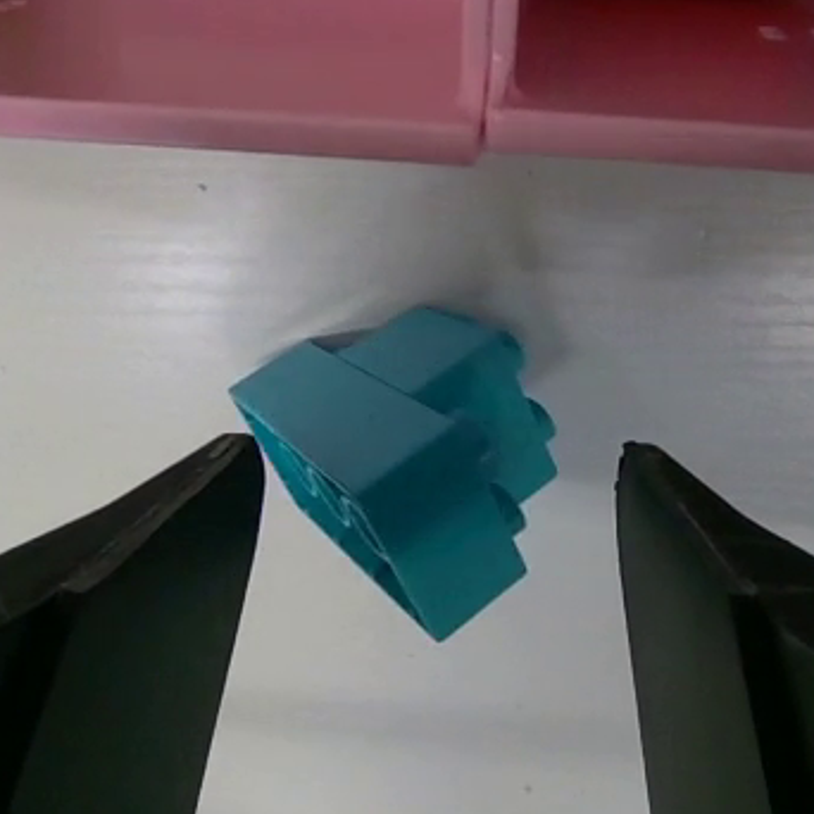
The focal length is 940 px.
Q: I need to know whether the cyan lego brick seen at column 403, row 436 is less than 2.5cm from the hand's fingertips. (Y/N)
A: Y.
